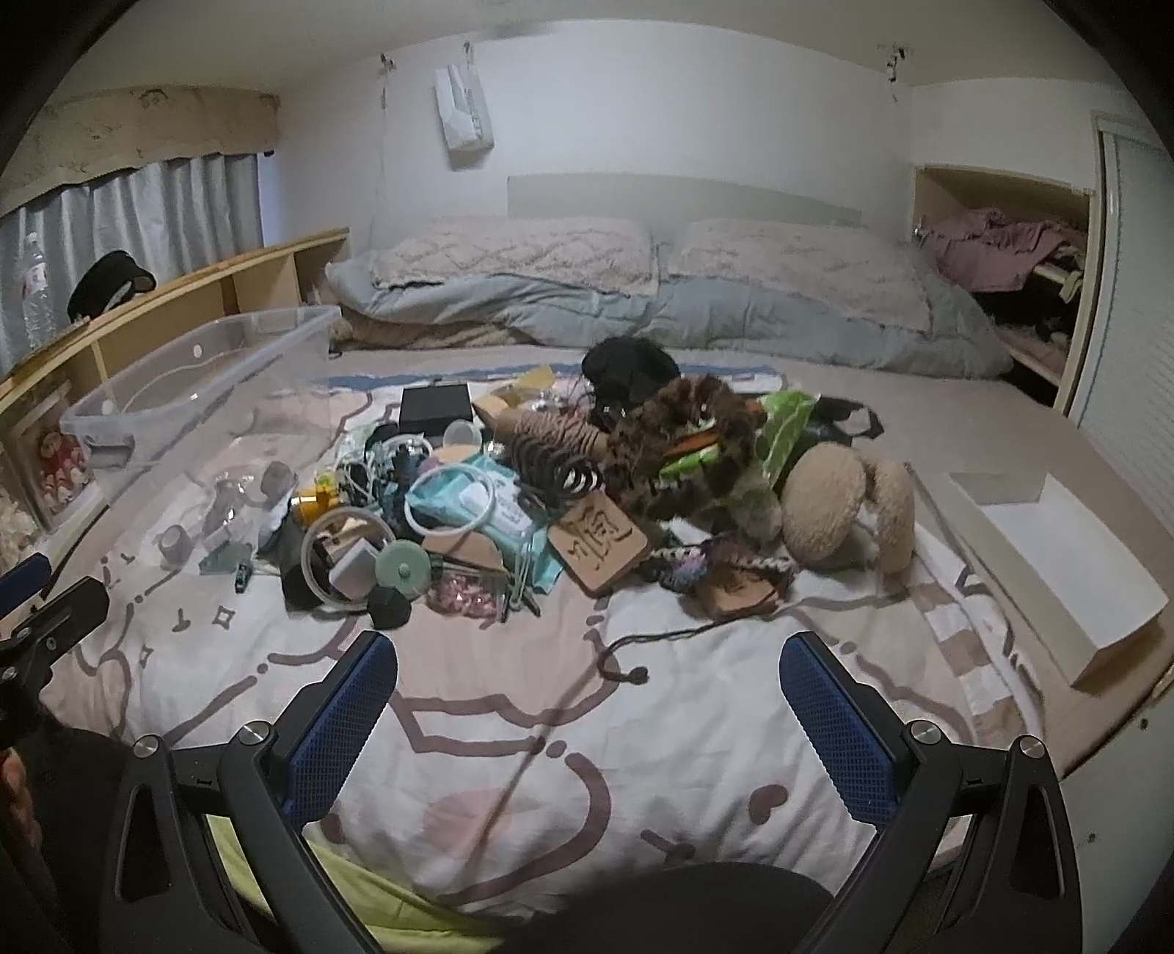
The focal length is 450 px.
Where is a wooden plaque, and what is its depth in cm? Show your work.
Pixel: (599, 541)
Edges: (566, 570), (626, 515)
Size in the image = √((626 - 566)² + (570 - 515)²) = 81 px
Actual size ≈ 6.7 cm
Depth = focal length · actual size / size in the image = 450 · 6.7 / 81 = 37.2 cm
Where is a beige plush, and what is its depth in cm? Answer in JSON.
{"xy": [844, 507], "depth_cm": 32.2}
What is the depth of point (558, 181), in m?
1.10
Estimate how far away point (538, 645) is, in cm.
31.4
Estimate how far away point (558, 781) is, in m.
0.22
